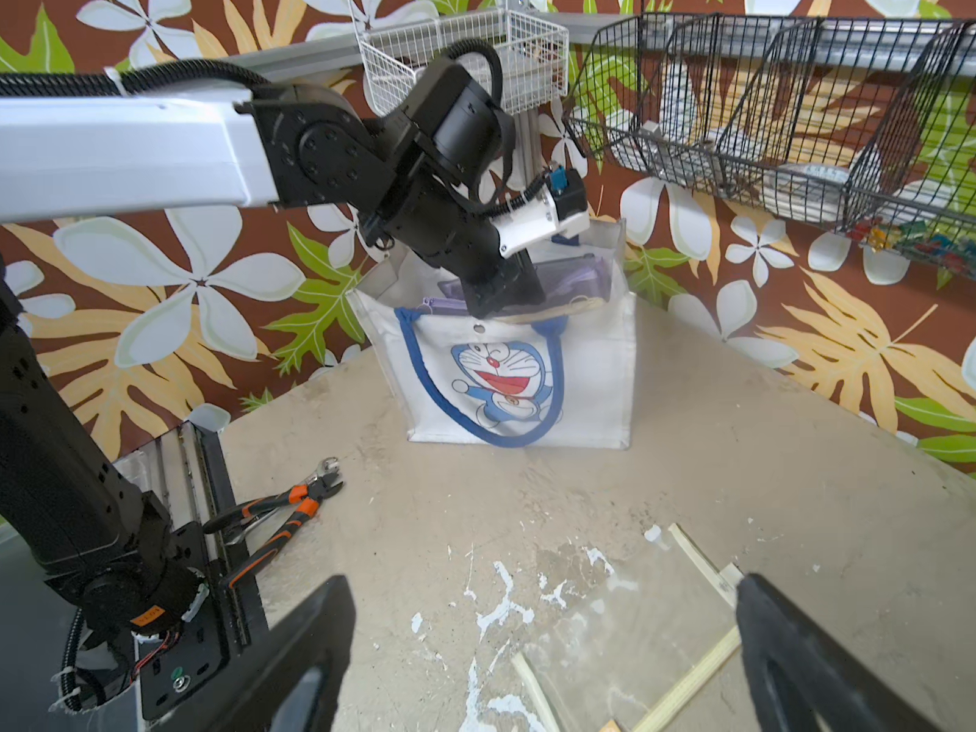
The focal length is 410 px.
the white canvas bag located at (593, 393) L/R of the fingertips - Right.
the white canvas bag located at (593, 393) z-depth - 502 mm.
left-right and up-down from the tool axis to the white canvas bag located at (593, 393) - Right: 59 mm, then down: 165 mm.
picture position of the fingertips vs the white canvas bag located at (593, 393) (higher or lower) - Lower.
